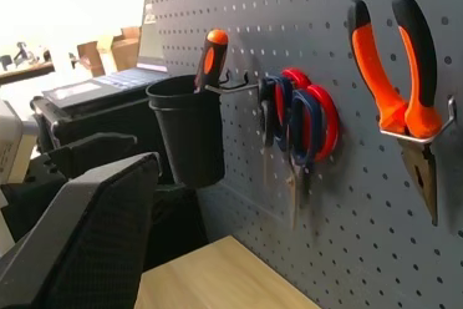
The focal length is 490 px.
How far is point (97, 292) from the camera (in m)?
0.074
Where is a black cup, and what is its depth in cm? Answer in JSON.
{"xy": [188, 117], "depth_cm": 51.6}
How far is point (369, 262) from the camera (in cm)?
42.9
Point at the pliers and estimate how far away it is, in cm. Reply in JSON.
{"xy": [410, 118], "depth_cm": 28.4}
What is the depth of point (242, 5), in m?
0.489
